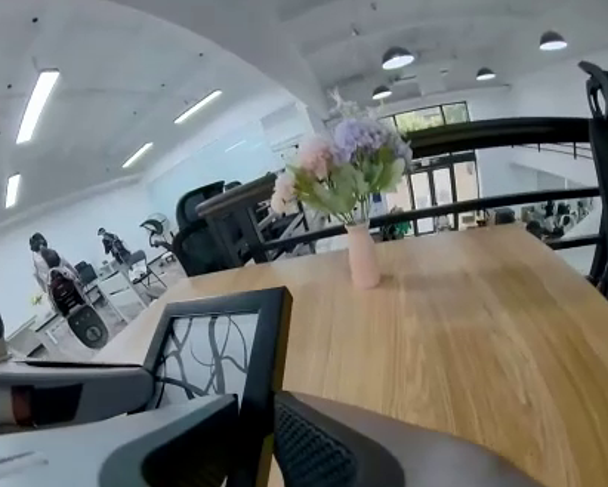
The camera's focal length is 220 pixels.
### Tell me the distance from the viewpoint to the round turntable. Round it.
I can't tell, because I don't see any round turntable.

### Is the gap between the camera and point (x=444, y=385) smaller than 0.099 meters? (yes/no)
no

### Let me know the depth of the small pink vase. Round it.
That's 0.43 meters.

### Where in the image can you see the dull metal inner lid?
I can't tell, because I don't see any dull metal inner lid.

